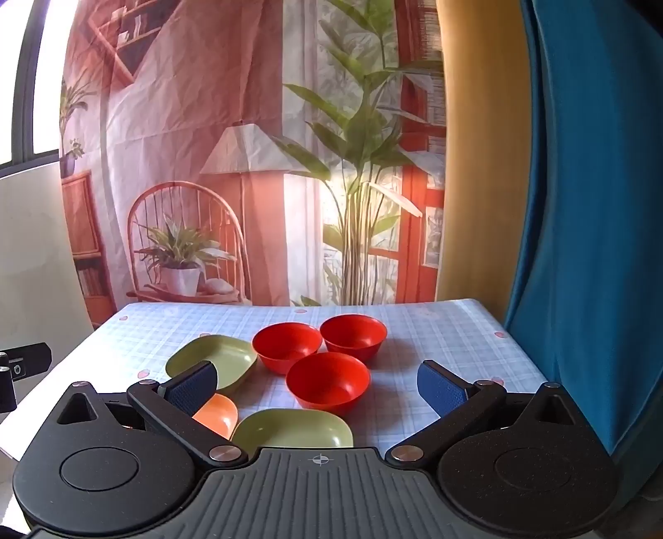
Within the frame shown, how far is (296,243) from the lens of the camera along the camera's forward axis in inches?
32.31

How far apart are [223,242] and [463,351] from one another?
67.1cm

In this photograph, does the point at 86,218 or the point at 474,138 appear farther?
the point at 86,218

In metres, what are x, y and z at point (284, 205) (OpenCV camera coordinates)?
(-0.084, -0.217, 0.779)

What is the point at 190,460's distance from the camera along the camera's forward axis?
0.173 ft

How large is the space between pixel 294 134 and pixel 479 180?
51.5cm

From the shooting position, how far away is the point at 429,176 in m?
0.694

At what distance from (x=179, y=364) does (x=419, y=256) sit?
0.617m

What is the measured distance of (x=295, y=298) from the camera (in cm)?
88.7

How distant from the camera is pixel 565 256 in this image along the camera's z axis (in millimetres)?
353

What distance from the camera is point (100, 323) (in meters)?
1.055

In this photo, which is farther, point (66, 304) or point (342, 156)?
point (66, 304)

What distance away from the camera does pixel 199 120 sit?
70.7cm

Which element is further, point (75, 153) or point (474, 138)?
point (75, 153)

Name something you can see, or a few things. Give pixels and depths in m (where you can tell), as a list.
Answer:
- blue curtain (588, 248)
- printed backdrop (248, 165): 0.744 m
- orange plate (216, 413): 0.412 m
- green plate (214, 357)
- table (456, 331): 0.624 m

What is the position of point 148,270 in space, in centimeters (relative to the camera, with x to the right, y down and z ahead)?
(-55.5, -6.3, 91.7)

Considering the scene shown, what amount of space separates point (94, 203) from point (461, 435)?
3.844ft

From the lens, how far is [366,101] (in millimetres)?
645
